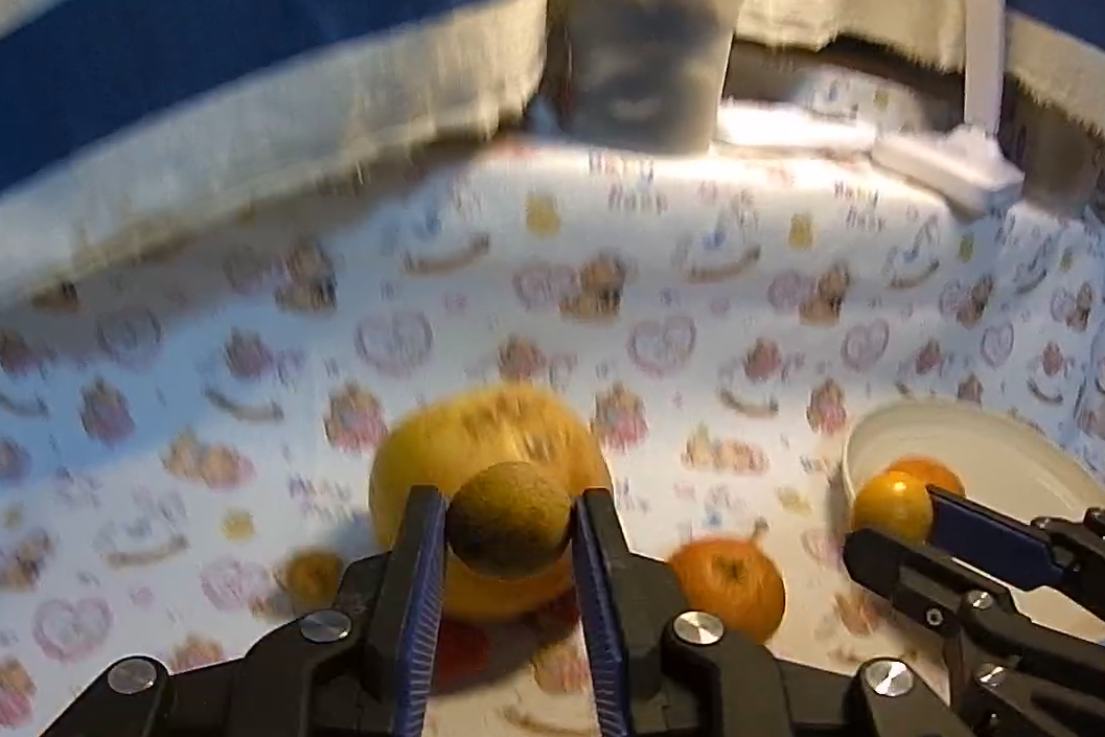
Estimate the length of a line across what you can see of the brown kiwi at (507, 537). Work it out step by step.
True size ≈ 2.2 cm
Edge pixels: (506, 578), (510, 462)
Size in pixels = √((510 − 506)² + (578 − 462)²) = 116 px
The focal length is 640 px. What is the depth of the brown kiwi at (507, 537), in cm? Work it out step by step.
Depth = focal length × true size / size in pixels = 640 × 2.2 / 116 = 12.1 cm
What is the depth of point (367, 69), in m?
0.207
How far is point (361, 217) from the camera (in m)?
0.263
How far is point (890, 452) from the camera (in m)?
0.307
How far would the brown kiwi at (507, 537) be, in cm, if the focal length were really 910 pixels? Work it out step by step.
Depth = focal length × true size / size in pixels = 910 × 2.2 / 116 = 17.3 cm
